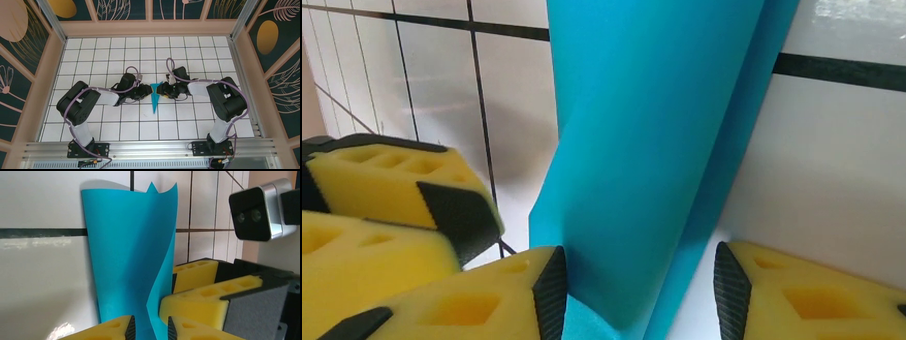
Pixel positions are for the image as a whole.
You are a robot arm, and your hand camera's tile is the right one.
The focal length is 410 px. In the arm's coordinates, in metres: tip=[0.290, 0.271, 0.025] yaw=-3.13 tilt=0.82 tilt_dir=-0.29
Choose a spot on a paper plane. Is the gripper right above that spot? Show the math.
Paper plane: pixel (663, 100)
Where the gripper would land: (640, 265)
Error right in the picture ≈ 0.012 m
Error up in the picture ≈ 0.042 m
Picture right, in the arm's axes = (cos(yaw), sin(yaw)) = (cos(-3.13), sin(-3.13)) = (-1.000, -0.012)
Picture up, in the arm's axes = (-sin(yaw), cos(yaw)) = (0.012, -1.000)
Move = error right × picture right + error up × picture up = 0.012 × (-1.000, -0.012) + 0.042 × (0.012, -1.000) = (-0.011, -0.042) m
Goal = tip + move = (0.290, 0.271) + (-0.011, -0.042) = (0.279, 0.229) m
Length of the move = √((-0.011)² + (-0.042)²) = 0.043 m
Lined up (within 0.02 m)? 0.043 ≥ 0.02, so no
